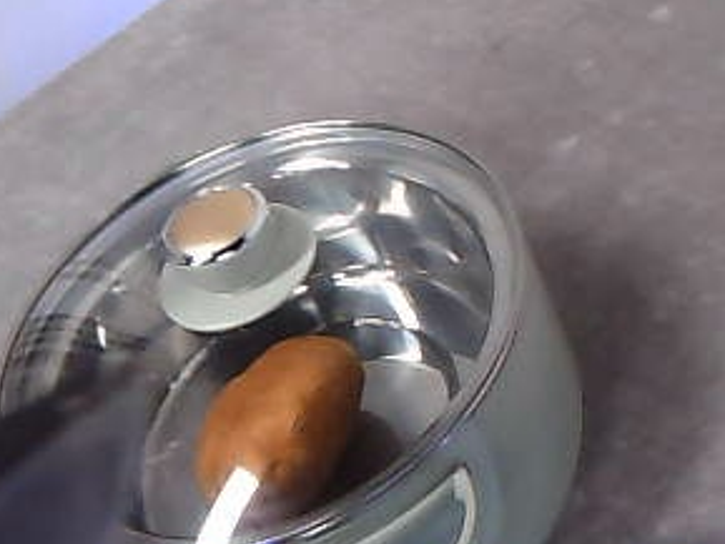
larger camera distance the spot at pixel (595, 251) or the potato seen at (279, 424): spot at pixel (595, 251)
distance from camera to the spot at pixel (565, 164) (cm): 69.7
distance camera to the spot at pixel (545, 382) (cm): 49.0
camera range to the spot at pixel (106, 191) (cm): 82.8
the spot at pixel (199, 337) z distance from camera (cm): 61.4
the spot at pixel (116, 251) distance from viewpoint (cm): 57.2
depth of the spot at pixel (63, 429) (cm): 11.3
